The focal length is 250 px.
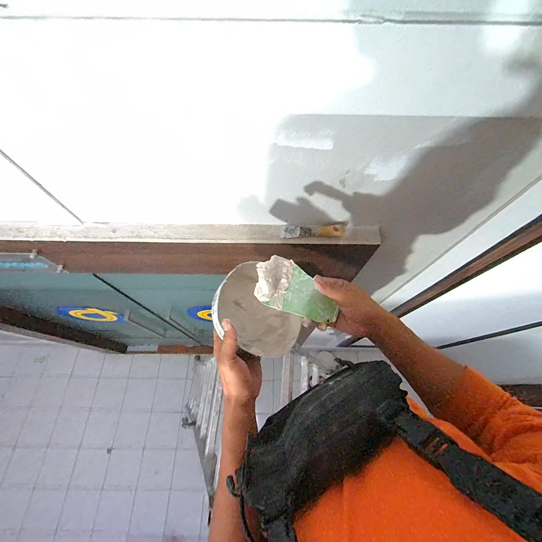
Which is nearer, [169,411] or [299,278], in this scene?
[299,278]

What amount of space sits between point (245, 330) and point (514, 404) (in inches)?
15.70

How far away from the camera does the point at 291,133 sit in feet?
1.347

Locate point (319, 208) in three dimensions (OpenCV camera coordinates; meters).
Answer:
(0.112, -0.144, 0.574)

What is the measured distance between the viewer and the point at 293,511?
239mm

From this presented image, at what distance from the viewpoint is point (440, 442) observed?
235 mm

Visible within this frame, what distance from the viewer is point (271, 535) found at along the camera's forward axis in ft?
0.745

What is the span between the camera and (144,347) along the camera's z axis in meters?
2.508

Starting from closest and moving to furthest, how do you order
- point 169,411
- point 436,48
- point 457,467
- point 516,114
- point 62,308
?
1. point 457,467
2. point 436,48
3. point 516,114
4. point 62,308
5. point 169,411

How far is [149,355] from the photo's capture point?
8.299ft

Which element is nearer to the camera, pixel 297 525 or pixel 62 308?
pixel 297 525

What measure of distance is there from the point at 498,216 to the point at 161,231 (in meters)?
0.907

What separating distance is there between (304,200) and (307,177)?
65 mm

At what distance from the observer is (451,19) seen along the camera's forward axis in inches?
10.57

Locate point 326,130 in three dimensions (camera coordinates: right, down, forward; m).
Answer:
(0.089, -0.226, 0.400)

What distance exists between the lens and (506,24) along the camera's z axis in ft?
0.872

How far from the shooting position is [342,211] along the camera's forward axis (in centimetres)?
57.9

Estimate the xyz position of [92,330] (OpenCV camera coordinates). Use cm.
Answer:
(-152.1, 50.5, 212.2)

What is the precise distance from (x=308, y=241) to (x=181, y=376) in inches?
90.97

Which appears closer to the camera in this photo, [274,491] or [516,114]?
[274,491]

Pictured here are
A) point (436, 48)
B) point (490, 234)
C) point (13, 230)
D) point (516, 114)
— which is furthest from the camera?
point (490, 234)

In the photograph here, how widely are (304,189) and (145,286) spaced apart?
1174 mm

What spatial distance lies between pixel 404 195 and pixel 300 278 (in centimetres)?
46.8
